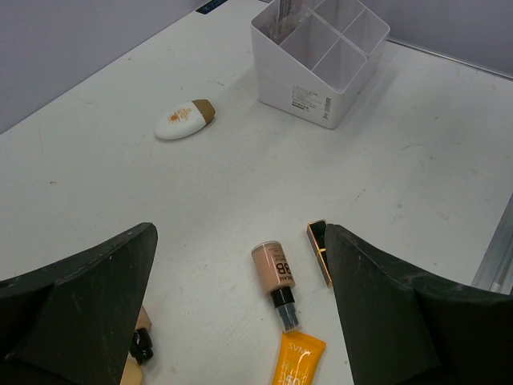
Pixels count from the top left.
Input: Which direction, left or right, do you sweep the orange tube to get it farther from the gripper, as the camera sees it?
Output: Right.
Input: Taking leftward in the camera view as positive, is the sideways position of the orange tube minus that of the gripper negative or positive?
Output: Negative.
